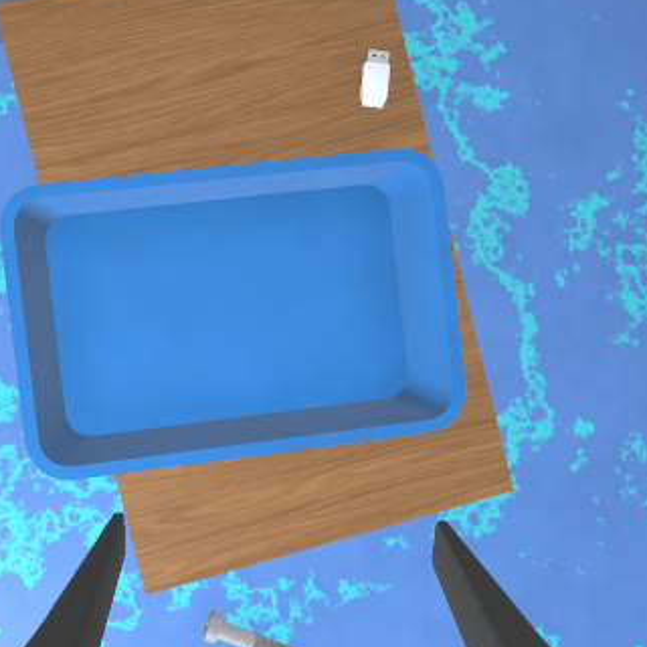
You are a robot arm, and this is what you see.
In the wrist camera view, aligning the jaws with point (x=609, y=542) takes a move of 9.9 in to the right and 7.7 in down.
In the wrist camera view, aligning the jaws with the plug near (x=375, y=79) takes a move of 3.1 in to the right and 4.8 in up.
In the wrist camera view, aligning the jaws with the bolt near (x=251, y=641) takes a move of 0.1 in to the left and 9.4 in down.
